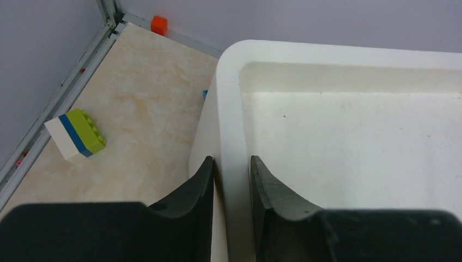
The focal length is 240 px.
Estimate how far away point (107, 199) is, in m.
0.343
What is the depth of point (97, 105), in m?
0.385
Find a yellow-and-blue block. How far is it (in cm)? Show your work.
Pixel: (76, 135)
Edge pixels: (64, 114), (88, 156)
Apparent size = sqrt((88 - 64)^2 + (156 - 114)^2) = 48 px
Physical size ≈ 6.9 cm
Depth = focal length * physical size / apparent size = 240 * 6.9 / 48 = 34.5 cm
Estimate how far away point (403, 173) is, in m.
0.188
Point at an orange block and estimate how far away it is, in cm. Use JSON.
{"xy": [159, 21], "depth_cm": 45.9}
